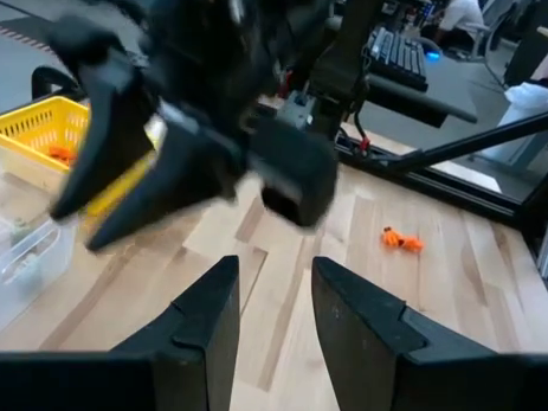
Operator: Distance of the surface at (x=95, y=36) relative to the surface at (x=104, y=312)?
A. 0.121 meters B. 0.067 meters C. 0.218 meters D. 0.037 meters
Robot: C.
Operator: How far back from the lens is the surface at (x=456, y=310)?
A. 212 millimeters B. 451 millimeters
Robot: B.
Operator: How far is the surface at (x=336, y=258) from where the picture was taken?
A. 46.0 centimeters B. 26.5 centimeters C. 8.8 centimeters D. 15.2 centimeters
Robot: A.
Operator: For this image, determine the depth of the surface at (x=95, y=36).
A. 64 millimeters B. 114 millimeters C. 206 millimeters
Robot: C.
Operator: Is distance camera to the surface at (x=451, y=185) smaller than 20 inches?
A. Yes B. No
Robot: B.
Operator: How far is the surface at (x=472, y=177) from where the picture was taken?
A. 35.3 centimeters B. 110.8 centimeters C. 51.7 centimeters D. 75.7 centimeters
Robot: D.
